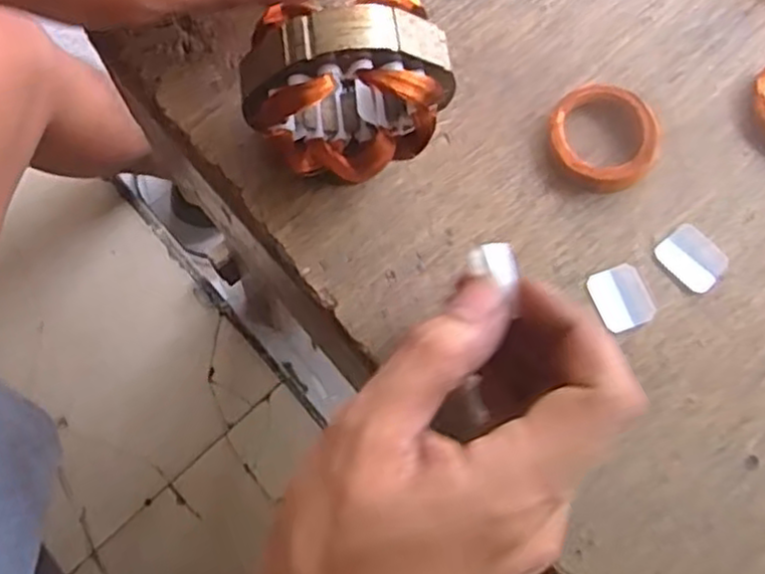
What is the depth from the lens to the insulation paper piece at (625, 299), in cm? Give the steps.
Edges: (608, 269), (638, 329)
Real span parallel to the image plane ~ 2.7 cm
Span in the image = sqrt((638 - 608)**2 + (329 - 269)**2) = 67 px
Focal length ~ 730 px
Distance from the camera = focal length * real span / span in the image = 730 * 2.7 / 67 = 29.4 cm
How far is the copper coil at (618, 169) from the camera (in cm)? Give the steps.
Edges: (545, 136), (660, 136)
Real span parallel to the image plane ~ 4.8 cm
Span in the image = 660 - 545 = 115 px
Distance from the camera = focal length * real span / span in the image = 730 * 4.8 / 115 = 30.5 cm
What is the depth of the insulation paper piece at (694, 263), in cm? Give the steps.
Edges: (667, 235), (717, 284)
Real span parallel to the image plane ~ 2.8 cm
Span in the image = sqrt((717 - 667)**2 + (284 - 235)**2) = 70 px
Distance from the camera = focal length * real span / span in the image = 730 * 2.8 / 70 = 29.2 cm
